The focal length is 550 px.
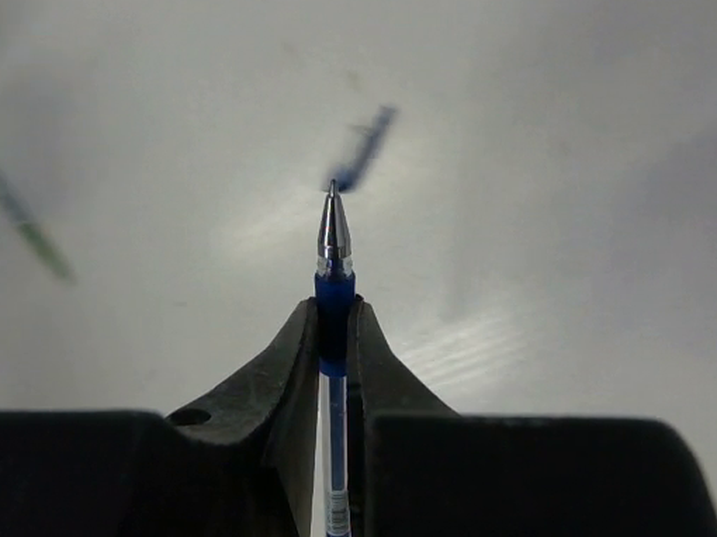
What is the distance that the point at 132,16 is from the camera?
29.8 centimetres

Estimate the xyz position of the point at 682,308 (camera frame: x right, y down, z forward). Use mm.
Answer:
(138, 17, 236)

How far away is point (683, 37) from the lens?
21.0cm

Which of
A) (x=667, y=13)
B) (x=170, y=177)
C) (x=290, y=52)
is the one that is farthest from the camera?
(x=170, y=177)

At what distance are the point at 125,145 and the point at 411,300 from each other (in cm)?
19.2

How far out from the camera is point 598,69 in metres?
0.22

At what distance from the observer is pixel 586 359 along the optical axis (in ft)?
0.84

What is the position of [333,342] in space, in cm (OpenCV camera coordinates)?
(-0.5, 1.6, 11.9)

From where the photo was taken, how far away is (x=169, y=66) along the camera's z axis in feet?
0.98

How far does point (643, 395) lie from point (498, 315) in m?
0.07

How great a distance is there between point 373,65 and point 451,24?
40 millimetres

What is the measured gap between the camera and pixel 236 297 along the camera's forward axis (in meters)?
0.32

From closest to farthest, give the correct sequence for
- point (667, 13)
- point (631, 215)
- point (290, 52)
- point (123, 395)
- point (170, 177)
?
point (667, 13) → point (631, 215) → point (290, 52) → point (170, 177) → point (123, 395)

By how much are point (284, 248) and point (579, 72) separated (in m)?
0.17

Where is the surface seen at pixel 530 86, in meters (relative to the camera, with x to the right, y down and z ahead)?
(0.074, -0.078, 0.234)

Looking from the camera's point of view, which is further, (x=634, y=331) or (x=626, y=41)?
(x=634, y=331)

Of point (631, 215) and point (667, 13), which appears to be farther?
point (631, 215)

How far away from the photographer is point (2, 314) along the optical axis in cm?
40.5

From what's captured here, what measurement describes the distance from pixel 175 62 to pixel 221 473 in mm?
295

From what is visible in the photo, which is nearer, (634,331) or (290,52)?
(634,331)

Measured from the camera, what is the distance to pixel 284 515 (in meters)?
0.06

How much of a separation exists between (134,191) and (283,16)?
0.460 ft

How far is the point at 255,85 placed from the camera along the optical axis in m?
0.28
